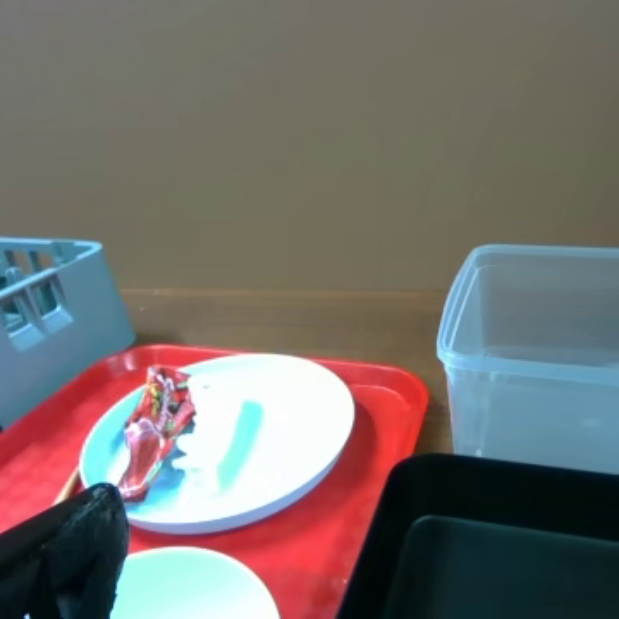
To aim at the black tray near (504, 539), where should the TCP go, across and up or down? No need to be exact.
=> 61 mm to the right and 178 mm down.
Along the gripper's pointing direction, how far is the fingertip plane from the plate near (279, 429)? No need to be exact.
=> That'd be 260 mm.
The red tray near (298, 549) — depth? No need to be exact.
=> 315 mm, roughly.
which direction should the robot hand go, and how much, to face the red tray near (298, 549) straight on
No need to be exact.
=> 55 mm to the left and 184 mm down to line up with the red tray near (298, 549).
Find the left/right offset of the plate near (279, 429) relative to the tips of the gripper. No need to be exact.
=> From here, 85 mm to the left.
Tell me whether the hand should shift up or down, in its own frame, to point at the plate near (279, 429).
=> In the tool frame, the vertical direction toward the plate near (279, 429) is down.
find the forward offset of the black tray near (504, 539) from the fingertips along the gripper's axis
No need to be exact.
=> 160 mm from the fingertips.
